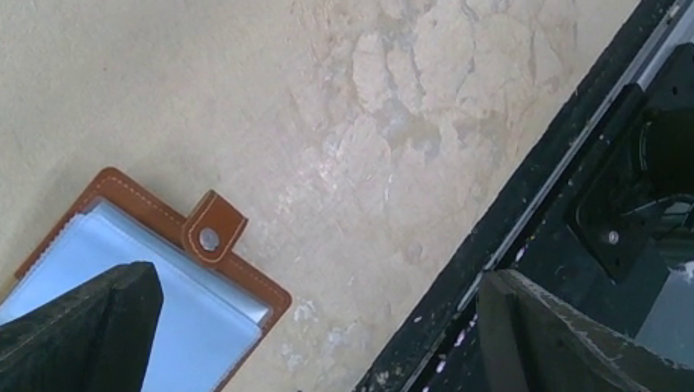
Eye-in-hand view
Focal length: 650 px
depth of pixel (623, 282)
From where the picture was taken, pixel (623, 282) is about 46.5 cm away.
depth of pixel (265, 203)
From where the picture was taken, pixel (265, 203) is about 32.8 cm away.
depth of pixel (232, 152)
From where the picture was taken, pixel (232, 152) is about 31.8 cm away.
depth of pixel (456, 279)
From where the picture was taken, pixel (456, 279) is about 39.6 cm away.
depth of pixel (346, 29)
From where the picture was taken, pixel (346, 29) is about 35.3 cm away.
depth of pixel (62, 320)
From where the picture was taken, pixel (62, 320) is about 10.4 cm away.
